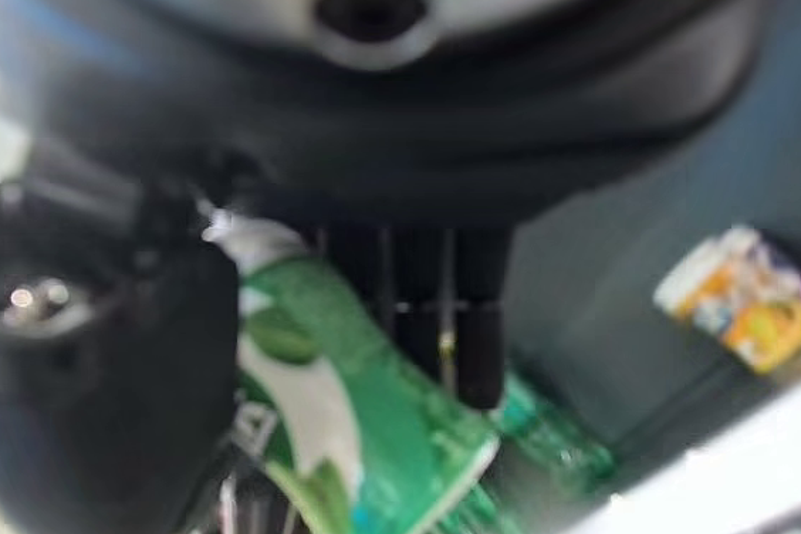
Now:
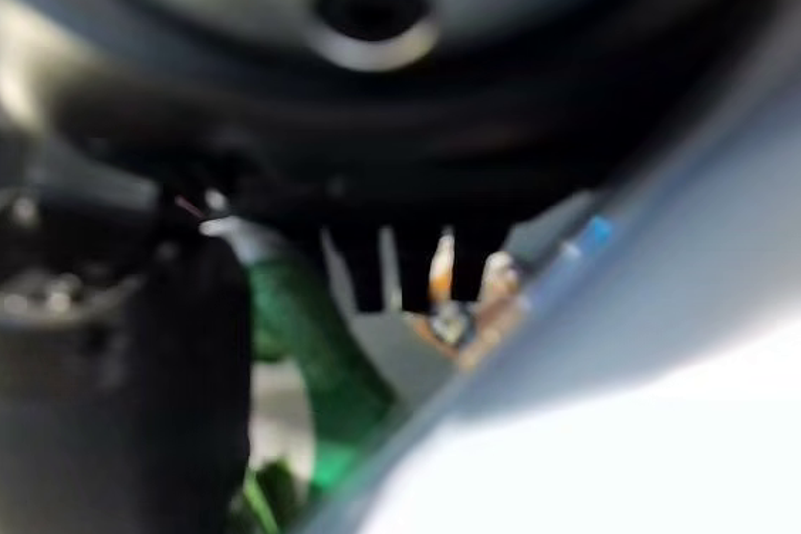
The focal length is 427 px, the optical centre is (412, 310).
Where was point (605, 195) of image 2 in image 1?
on the gripper
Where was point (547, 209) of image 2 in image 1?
on the gripper
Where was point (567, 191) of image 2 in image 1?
on the gripper
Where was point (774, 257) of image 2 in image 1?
out of view
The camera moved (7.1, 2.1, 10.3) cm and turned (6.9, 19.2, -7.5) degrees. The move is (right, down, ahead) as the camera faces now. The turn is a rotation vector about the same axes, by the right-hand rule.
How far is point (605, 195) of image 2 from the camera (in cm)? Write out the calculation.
Match in image 1: it moves with the camera, so can't triangulate
Depth by eye ≈ 6.9 cm
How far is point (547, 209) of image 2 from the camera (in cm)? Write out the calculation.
Match in image 1: it moves with the camera, so can't triangulate
Depth by eye ≈ 7.1 cm
